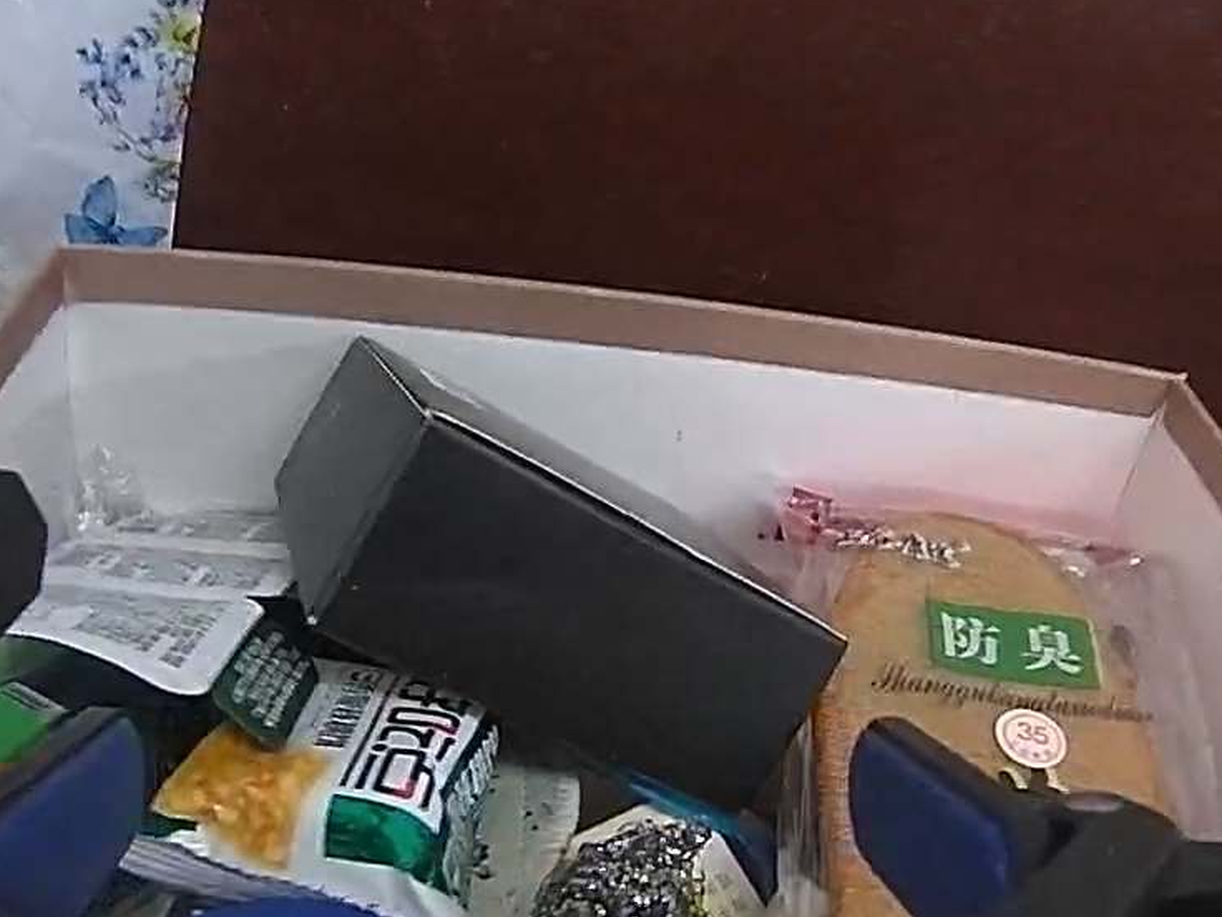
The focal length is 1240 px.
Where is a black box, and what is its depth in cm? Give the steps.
Pixel: (459, 549)
Endpoints: (481, 703), (607, 477)
Size in pixels = sqrt((607 - 481)^2 + (703 - 477)^2) = 259 px
Physical size ≈ 4.7 cm
Distance from the camera = focal length * physical size / size in pixels = 1240 * 4.7 / 259 = 22.5 cm
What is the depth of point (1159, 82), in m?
0.39
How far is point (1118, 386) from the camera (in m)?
0.30
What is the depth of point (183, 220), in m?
0.42
